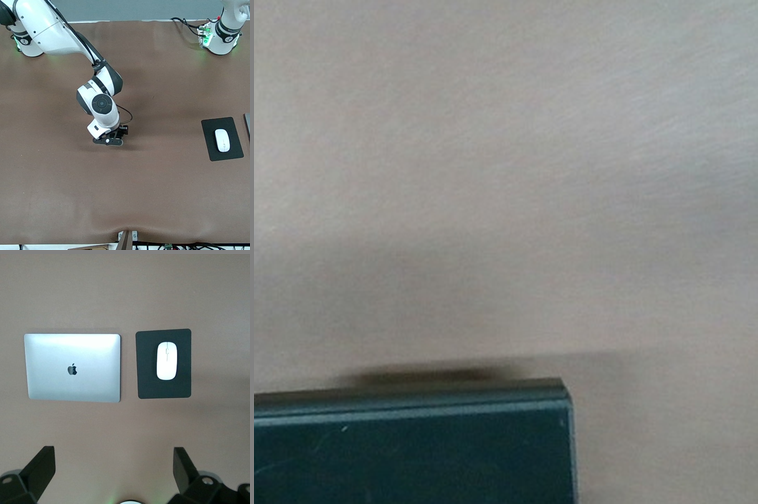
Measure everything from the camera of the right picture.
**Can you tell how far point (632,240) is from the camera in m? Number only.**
0.168

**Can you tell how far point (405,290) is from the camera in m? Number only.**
0.166

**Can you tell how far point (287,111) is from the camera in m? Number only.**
0.162

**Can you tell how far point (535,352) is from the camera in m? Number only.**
0.169

